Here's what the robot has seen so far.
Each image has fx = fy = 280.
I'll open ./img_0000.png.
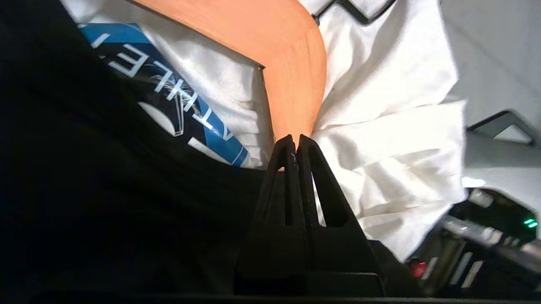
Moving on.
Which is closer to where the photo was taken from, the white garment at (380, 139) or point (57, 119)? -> point (57, 119)
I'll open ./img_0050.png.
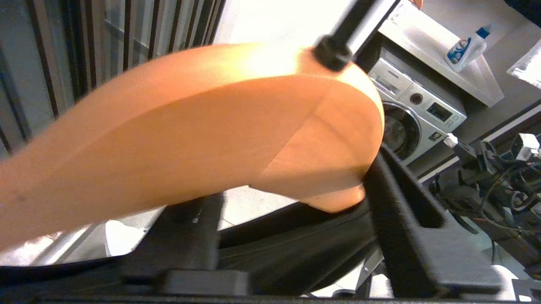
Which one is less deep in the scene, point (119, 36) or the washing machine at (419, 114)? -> point (119, 36)
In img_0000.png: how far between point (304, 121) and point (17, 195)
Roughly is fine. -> about 6 inches
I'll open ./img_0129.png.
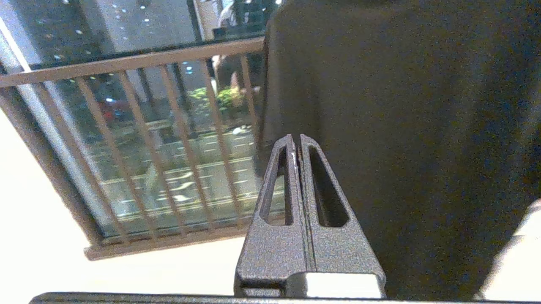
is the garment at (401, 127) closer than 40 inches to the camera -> yes
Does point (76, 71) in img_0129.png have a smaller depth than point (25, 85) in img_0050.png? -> no
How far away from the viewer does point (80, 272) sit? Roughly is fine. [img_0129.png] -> about 47 inches
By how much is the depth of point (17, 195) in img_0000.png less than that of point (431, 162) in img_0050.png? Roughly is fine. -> 54 inches
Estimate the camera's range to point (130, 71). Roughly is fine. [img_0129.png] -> about 33 inches
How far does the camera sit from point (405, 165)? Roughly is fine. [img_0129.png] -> about 19 inches
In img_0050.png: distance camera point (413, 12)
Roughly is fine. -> about 66 inches
